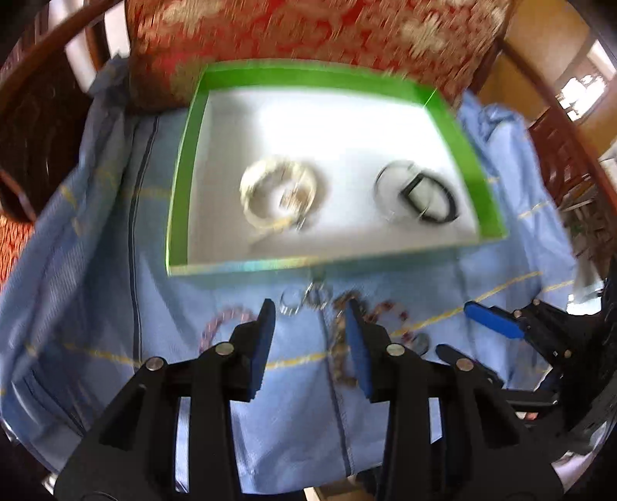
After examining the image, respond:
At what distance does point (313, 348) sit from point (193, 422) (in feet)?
0.495

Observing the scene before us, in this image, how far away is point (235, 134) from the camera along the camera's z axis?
238 millimetres

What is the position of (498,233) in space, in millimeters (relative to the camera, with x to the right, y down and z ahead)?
(183, -12, 174)

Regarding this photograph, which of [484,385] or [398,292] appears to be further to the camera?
[398,292]

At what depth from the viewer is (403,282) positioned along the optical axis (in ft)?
0.720

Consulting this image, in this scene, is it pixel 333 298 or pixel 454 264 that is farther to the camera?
pixel 454 264

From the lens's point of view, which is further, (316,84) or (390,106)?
(390,106)

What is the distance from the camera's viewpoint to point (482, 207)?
193mm

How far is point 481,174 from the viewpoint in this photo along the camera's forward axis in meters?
0.188

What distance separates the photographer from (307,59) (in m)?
0.187

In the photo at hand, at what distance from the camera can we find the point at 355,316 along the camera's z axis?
0.336 ft

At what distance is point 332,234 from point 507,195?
309 millimetres

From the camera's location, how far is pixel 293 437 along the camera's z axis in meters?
0.152

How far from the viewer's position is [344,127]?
0.261 meters

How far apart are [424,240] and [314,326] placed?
0.145m

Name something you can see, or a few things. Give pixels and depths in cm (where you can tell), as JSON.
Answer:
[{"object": "green box", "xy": [185, 162], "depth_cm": 15.2}, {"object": "blue cloth", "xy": [96, 308]}]

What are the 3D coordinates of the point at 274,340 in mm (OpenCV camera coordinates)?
(-28, 78, 184)

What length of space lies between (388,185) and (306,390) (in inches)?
8.71
